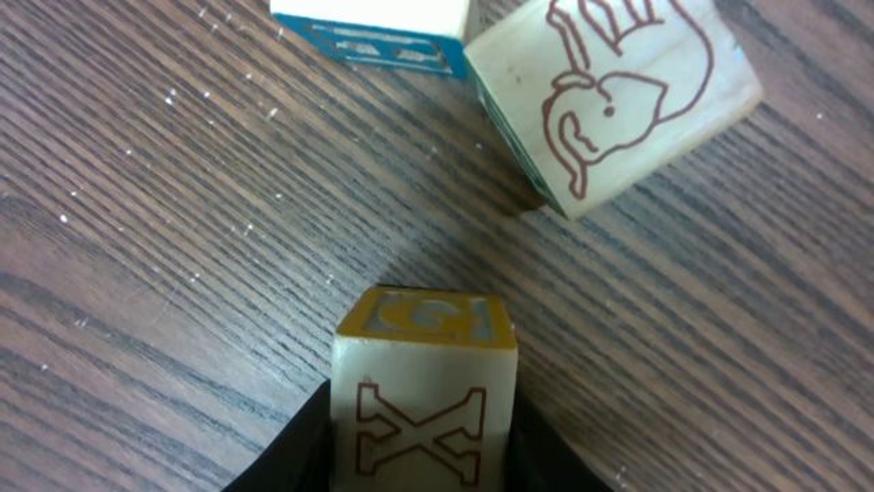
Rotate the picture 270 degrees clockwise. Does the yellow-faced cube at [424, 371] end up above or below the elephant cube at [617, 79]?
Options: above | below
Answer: below
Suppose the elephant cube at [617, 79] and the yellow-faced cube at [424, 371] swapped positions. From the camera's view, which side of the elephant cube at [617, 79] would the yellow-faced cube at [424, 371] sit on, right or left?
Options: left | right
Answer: right
